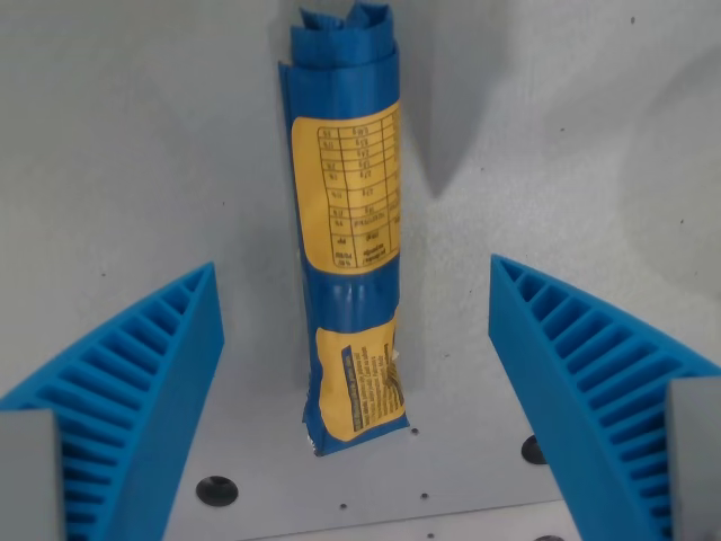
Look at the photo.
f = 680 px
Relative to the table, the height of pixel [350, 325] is 32 millimeters.
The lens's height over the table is 221 millimeters.
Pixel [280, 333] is 0 millimeters above the table.
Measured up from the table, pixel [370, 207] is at 33 millimeters.
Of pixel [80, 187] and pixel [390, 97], pixel [80, 187] is lower.
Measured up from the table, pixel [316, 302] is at 26 millimeters.
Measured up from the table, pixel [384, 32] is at 26 millimeters.
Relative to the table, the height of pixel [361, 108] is 33 millimeters.
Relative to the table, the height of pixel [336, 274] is 32 millimeters.
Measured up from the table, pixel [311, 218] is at 29 millimeters.
